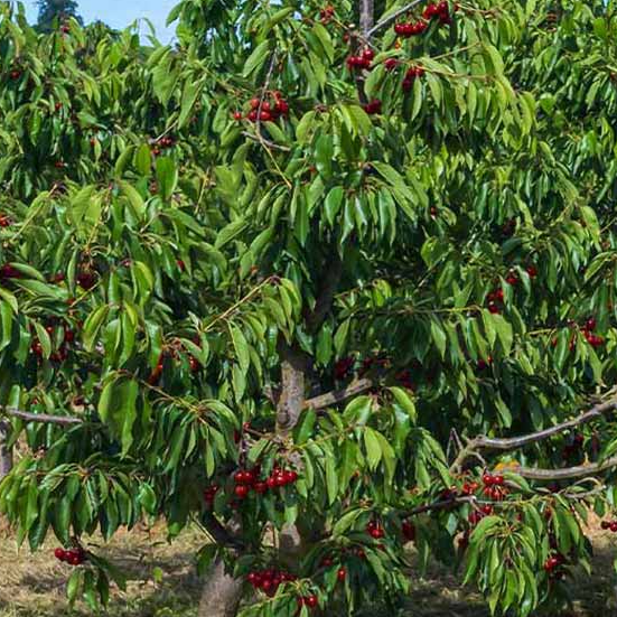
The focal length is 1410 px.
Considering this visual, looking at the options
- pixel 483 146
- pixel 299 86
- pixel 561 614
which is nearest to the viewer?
pixel 299 86

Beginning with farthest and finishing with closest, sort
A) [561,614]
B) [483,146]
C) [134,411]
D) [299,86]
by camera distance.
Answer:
[561,614]
[483,146]
[299,86]
[134,411]

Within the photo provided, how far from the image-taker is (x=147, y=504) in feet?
17.8

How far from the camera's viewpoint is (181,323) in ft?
17.7

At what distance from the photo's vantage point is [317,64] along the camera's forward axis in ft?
19.3

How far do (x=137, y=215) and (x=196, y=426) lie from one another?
0.79m

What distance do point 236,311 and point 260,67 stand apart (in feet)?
4.05

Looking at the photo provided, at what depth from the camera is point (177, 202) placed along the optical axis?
624 cm

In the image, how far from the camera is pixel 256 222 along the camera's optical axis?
5747 mm

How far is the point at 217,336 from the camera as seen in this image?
536 centimetres

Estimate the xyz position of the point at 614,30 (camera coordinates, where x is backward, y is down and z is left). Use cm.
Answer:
(-1072, -213, -234)

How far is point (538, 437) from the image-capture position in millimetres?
6461

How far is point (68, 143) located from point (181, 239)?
243 cm

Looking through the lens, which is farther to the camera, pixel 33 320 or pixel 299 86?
pixel 299 86

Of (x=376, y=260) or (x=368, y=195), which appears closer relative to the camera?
(x=368, y=195)

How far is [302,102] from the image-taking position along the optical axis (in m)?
6.12

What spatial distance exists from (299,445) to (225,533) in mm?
1027

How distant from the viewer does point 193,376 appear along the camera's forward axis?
18.4ft

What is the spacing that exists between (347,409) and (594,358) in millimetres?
2078

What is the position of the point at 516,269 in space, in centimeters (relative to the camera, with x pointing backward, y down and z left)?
(-630, -18, -93)

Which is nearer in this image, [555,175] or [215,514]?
[215,514]

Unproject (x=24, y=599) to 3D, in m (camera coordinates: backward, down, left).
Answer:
(-13.64, 2.77, 2.71)

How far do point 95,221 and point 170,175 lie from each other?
0.33 metres
